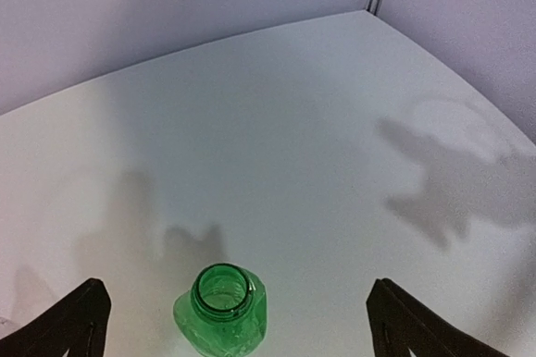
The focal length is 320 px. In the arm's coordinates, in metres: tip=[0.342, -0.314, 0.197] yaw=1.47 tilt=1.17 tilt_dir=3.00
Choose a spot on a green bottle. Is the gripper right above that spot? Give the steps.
Green bottle: at (219, 314)
Spot straight below the gripper: (227, 325)
Error right in the picture ≈ -0.003 m
Error up in the picture ≈ 0.004 m
Picture right, in the arm's axes = (cos(yaw), sin(yaw)) = (cos(1.47), sin(1.47)) = (0.101, 0.995)
Picture up, in the arm's axes = (-sin(yaw), cos(yaw)) = (-0.995, 0.101)
Move = error right * picture right + error up * picture up = -0.003 * (0.101, 0.995) + 0.004 * (-0.995, 0.101) = (-0.004, -0.003) m
Goal = tip + move = (0.342, -0.314) + (-0.004, -0.003) = (0.338, -0.317) m
Distance to move = sqrt((-0.004)^2 + (-0.003)^2) = 0.005 m
Lined up (within 0.02 m)? 0.005 < 0.02, so yes
